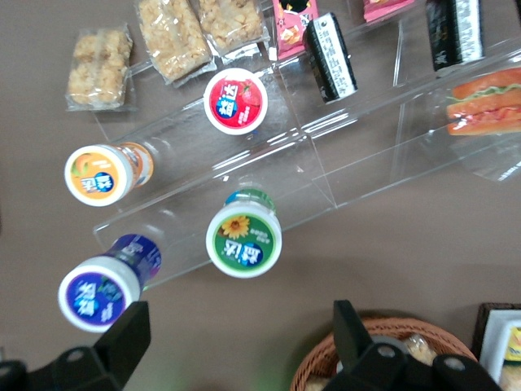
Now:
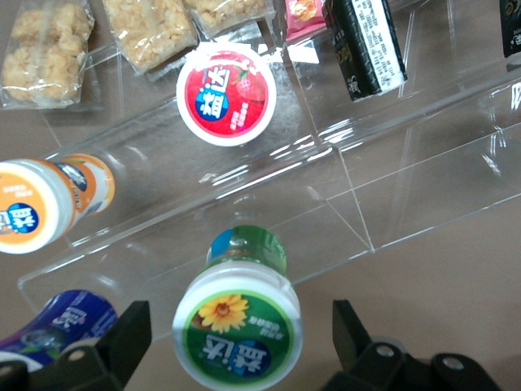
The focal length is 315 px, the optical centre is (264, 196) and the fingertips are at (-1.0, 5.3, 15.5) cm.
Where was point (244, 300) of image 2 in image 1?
[247, 219]
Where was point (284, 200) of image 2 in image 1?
[274, 173]
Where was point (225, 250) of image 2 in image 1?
[234, 199]
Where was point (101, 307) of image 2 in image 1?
[150, 245]
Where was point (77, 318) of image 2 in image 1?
[138, 248]
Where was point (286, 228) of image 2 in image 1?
[275, 192]
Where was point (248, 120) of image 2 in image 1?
[250, 117]
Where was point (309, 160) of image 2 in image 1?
[291, 144]
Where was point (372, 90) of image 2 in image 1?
[333, 97]
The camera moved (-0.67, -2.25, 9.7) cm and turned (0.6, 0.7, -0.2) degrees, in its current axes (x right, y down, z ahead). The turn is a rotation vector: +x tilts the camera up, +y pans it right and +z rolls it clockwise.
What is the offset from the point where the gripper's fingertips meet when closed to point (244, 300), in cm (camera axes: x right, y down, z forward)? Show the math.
Same point in image 1: (247, 219)
Lens distortion: small
Without the rotation = (247, 219) rotated by (-0.6, -0.7, 0.2) degrees = (243, 222)
Shift in y = 222 − 300 = -78 px
Pixels from centre = 222 − 196 = 26 px
Depth = (focal length × move down − pixels from centre × move ahead) ÷ shift = (315 × (-2.25) − 26 × 9.7) ÷ (-78) = (-708.75 − 252.2) ÷ (-78) = -960.95 ÷ (-78) = 12.3 cm
Right of the camera = (x − centre x) × depth ÷ focal length = (244 − 264) × 12.3 ÷ 315 = -0.8 cm
Down from the camera = (y − centre y) × depth ÷ focal length = (300 − 196) × 12.3 ÷ 315 = 4.1 cm
Offset = (right, down, depth) − fingertips = (-0.8, 4.1, 12.3) − (-1.0, 5.3, 15.5) = (0.2, -1.2, -3.2) cm
Between the fingers? maybe
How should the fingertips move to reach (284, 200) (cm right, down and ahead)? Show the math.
Same point in image 1: (274, 173)
Lens distortion: small
Without the rotation = (274, 173) rotated by (-0.6, -0.7, 0.2) degrees = (270, 176)
Shift in y = 176 − 200 = -24 px
Pixels from centre = 176 − 196 = -20 px
Depth = (focal length × move down − pixels from centre × move ahead) ÷ shift = (315 × (-2.25) − (-20) × 9.7) ÷ (-24) = (-708.75 − (-194)) ÷ (-24) = -514.75 ÷ (-24) = 21.4 cm
Right of the camera = (x − centre x) × depth ÷ focal length = (284 − 264) × 21.4 ÷ 315 = 1.4 cm
Down from the camera = (y − centre y) × depth ÷ focal length = (200 − 196) × 21.4 ÷ 315 = 0.3 cm
Offset = (right, down, depth) − fingertips = (1.4, 0.3, 21.4) − (-1.0, 5.3, 15.5) = (2.4, -5.0, 5.9) cm
Between the fingers? no
